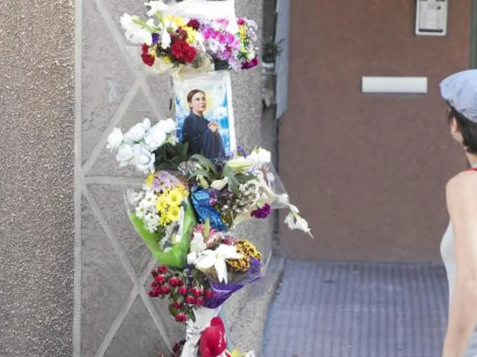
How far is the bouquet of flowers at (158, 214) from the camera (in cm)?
1117.2
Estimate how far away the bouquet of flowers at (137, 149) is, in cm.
1112.0
